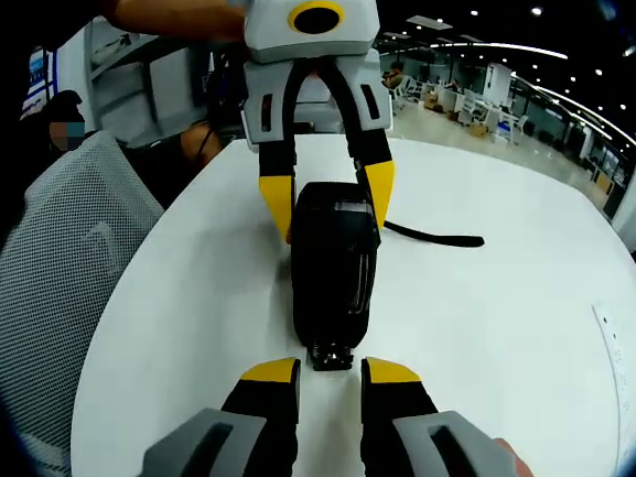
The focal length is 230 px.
By my estimate, the spot at (455, 277) is 189mm from the camera.
The spot at (414, 304) sits 171mm from the camera.
The nearer to the camera, of the spot at (391, 237) and the spot at (472, 405), is the spot at (472, 405).
